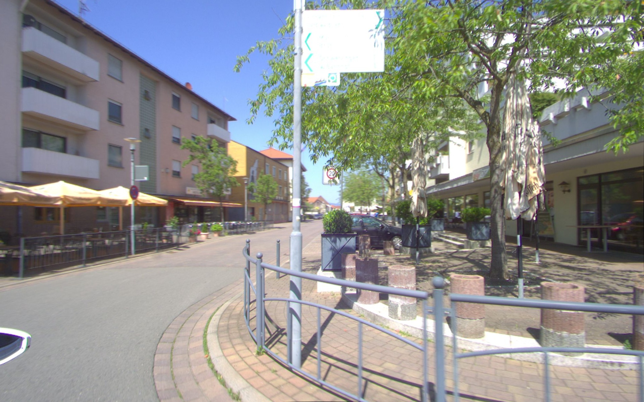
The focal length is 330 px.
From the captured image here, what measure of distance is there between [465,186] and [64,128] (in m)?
23.2

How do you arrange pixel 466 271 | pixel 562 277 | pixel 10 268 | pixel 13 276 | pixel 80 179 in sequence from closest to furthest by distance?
pixel 562 277
pixel 466 271
pixel 13 276
pixel 10 268
pixel 80 179

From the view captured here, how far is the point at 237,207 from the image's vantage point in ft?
141

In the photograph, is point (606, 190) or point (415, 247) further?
point (606, 190)

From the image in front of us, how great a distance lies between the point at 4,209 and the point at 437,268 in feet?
62.6

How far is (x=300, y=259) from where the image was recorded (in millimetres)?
11277

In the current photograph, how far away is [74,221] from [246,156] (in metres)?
25.6

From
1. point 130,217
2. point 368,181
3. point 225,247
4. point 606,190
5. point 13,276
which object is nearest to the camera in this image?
point 13,276

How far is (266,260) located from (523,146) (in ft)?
29.1

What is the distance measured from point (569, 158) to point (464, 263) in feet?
14.2

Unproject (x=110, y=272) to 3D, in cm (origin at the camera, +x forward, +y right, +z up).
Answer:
(926, -595, -177)

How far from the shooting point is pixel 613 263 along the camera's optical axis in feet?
26.3

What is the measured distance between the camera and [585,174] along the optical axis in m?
11.5

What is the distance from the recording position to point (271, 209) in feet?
172

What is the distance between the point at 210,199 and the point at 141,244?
754 inches

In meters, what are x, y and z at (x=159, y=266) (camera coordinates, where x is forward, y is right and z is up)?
(10.14, -5.03, -1.77)

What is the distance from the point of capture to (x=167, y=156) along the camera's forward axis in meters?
27.0

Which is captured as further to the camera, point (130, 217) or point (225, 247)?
point (130, 217)

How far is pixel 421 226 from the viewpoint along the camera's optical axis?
10089 millimetres

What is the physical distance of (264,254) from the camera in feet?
44.0

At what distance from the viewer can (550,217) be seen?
13195 millimetres

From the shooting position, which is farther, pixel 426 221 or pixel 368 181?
pixel 368 181

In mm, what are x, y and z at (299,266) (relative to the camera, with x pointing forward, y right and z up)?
(9636, -669, -1667)
